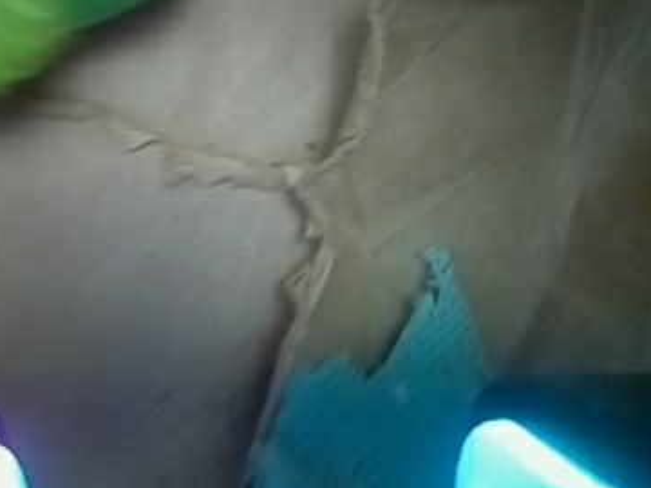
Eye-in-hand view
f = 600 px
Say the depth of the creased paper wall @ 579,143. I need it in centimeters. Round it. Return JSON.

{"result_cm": 12}

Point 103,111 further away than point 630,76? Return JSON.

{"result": false}

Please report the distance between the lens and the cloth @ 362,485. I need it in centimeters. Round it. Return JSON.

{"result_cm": 11}

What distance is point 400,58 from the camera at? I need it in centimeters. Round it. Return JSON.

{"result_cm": 11}

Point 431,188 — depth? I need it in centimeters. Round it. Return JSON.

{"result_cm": 12}

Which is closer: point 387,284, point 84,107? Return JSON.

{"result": "point 84,107"}

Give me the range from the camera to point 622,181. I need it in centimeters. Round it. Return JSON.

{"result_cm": 12}

